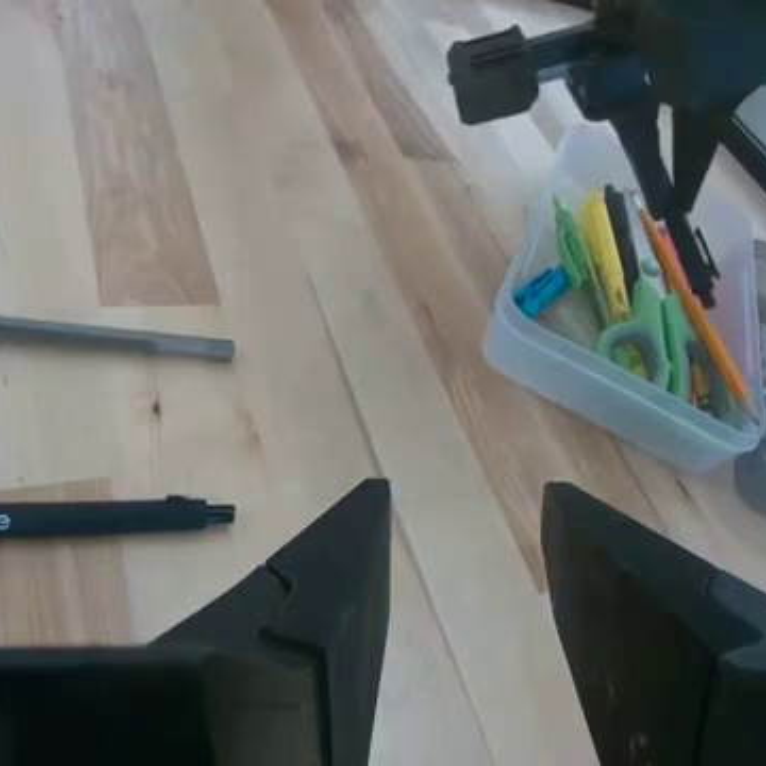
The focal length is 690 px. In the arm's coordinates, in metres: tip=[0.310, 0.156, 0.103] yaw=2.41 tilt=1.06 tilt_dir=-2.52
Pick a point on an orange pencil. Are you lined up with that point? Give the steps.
Orange pencil: pixel (703, 318)
Where the gripper would land if it went straight down: (283, 695)
Gap right in the image ≈ 0.184 m
Gap up in the image ≈ 0.188 m
Image right, in the arm's axes = (cos(yaw), sin(yaw)) = (cos(2.41), sin(2.41)) = (-0.744, 0.668)
Image up, in the arm's axes = (-sin(yaw), cos(yaw)) = (-0.668, -0.744)
Move = gap right × image right + gap up × image up = 0.184 × (-0.744, 0.668) + 0.188 × (-0.668, -0.744) = (-0.262, -0.017) m
Target = tip + move = (0.310, 0.156) + (-0.262, -0.017) = (0.048, 0.139) m
Distance to move = √((-0.262)² + (-0.017)²) = 0.263 m
Lined up (within 0.02 m)? 0.263 ≥ 0.02, so no
